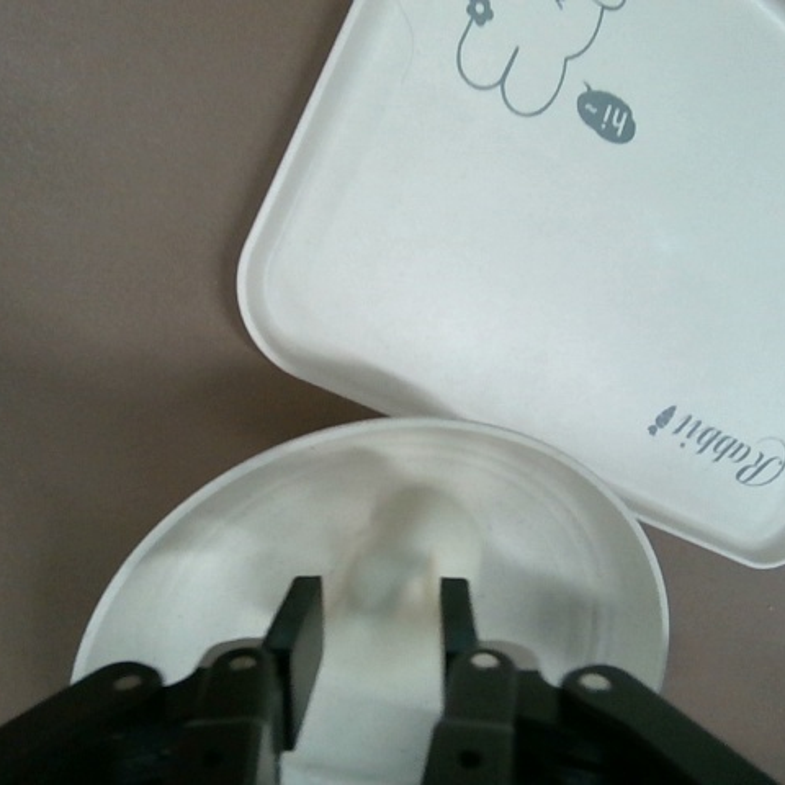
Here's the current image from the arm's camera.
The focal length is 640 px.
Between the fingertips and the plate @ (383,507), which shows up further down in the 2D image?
the fingertips
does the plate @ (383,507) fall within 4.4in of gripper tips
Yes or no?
yes
